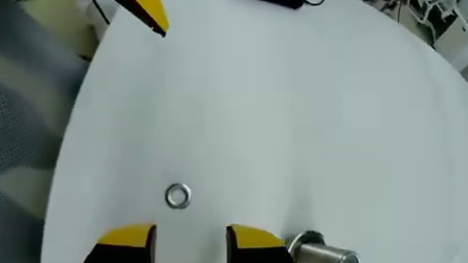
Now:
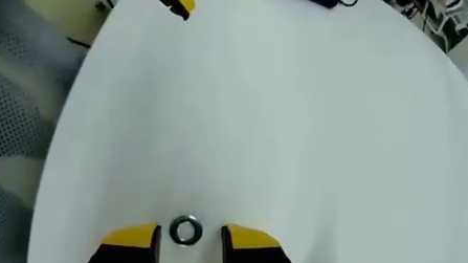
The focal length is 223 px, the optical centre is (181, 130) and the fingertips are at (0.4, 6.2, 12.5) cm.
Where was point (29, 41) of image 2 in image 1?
[41, 56]
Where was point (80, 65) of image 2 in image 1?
[83, 77]
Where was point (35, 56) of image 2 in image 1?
[46, 69]
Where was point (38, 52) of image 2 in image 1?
[48, 66]
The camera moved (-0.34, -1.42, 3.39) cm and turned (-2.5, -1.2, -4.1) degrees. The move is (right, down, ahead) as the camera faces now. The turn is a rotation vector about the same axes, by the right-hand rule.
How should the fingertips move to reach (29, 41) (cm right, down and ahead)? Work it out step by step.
Same point in image 1: (41, 56)
Lens distortion: too large to triangulate
Depth by eye: about 13.1 cm
Right of the camera: about -11.6 cm
Down from the camera: about -6.8 cm
Offset = (right, down, depth) - fingertips = (-11.6, -6.8, 13.1) - (0.4, 6.2, 12.5) = (-12.0, -13.0, 0.6) cm
Is that point where the fingertips would close? no
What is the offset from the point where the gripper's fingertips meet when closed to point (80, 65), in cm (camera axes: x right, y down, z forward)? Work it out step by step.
Same point in image 1: (83, 77)
Lens distortion: too large to triangulate
Depth by eye: about 17.3 cm
Right of the camera: about -8.8 cm
Down from the camera: about -5.6 cm
Offset = (right, down, depth) - fingertips = (-8.8, -5.6, 17.3) - (0.4, 6.2, 12.5) = (-9.2, -11.8, 4.8) cm
Is that point where the fingertips would close? no
